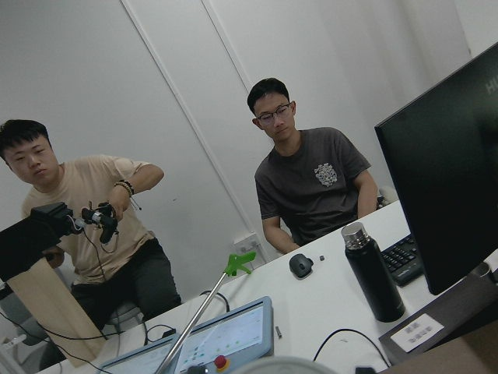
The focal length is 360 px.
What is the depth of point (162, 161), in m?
2.400
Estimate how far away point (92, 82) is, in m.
2.252
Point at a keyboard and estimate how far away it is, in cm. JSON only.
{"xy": [401, 259], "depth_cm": 91.5}
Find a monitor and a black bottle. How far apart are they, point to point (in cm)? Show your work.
Monitor: at (438, 142), depth ≈ 54.2 cm
Black bottle: at (363, 255), depth ≈ 73.3 cm
Offset in the image plane ≈ 21.4 cm
Depth offset = 73.3 - 54.2 = 19.1 cm
Total distance = sqrt(offset in the image plane^2 + depth offset^2) = sqrt(21.4^2 + 19.1^2) = 28.7 cm
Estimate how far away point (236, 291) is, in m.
1.209
